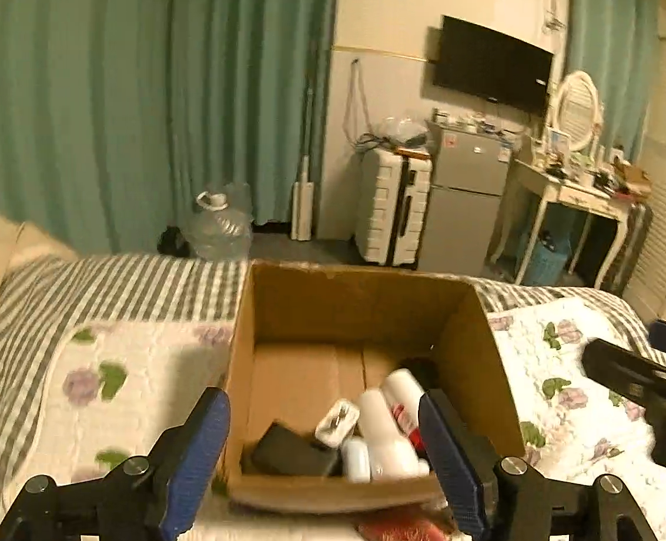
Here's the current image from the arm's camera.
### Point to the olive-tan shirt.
I don't see any olive-tan shirt in this image.

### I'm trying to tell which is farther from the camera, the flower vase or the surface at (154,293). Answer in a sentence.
There isn't a flower vase in this view.

